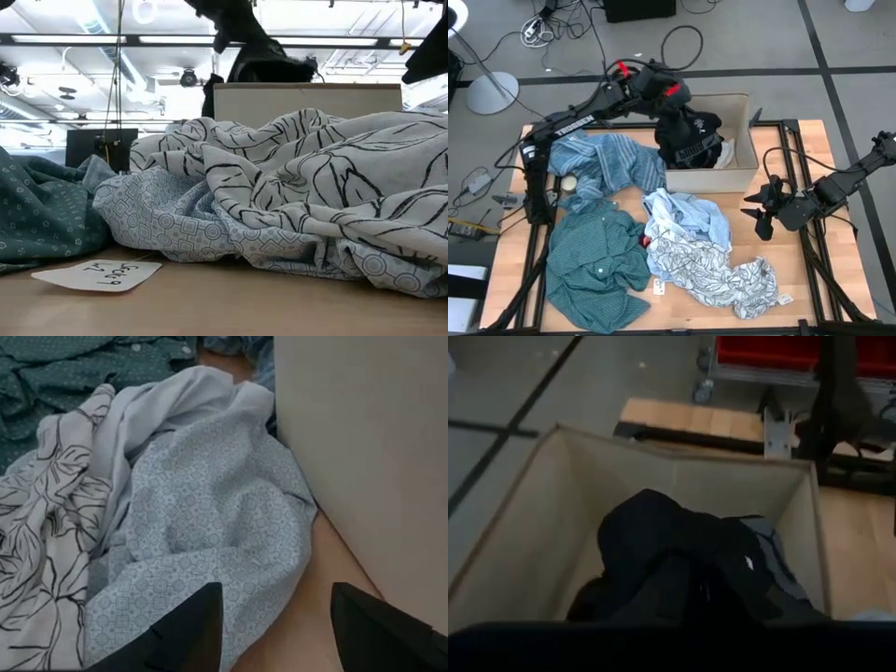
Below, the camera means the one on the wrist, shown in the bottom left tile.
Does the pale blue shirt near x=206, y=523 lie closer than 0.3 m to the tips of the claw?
Yes
